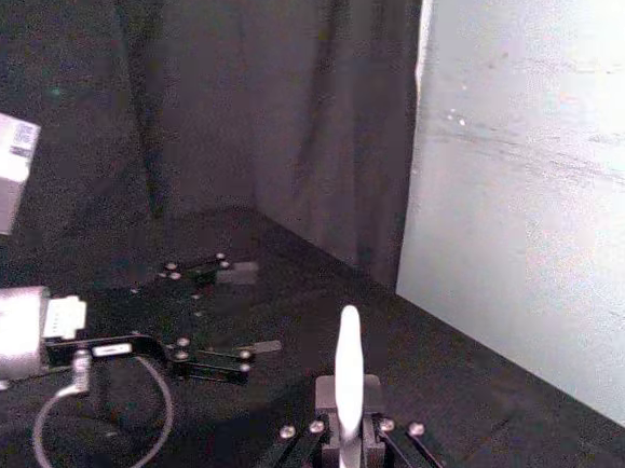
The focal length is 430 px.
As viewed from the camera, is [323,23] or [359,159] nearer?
[323,23]

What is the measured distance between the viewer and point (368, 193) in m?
0.861

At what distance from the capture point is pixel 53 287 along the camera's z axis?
0.559m

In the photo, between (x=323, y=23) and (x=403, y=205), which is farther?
(x=403, y=205)

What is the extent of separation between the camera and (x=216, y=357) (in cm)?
29.2

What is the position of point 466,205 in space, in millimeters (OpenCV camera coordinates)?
(288, -53, 787)

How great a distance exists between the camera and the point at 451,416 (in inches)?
15.07

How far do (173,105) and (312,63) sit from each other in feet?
0.819

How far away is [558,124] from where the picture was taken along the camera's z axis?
2.069 feet

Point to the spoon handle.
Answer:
[347,380]

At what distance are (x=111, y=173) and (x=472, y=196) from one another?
0.621 m

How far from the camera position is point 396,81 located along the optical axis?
76.9 centimetres

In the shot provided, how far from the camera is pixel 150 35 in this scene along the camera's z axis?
629 millimetres

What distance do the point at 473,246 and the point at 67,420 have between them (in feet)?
2.254

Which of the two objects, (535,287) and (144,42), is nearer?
(144,42)

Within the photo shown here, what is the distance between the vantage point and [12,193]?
0.185 m

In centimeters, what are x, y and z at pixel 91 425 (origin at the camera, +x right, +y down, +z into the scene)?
(-18.1, 15.7, 34.8)

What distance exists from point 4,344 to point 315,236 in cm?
67.4
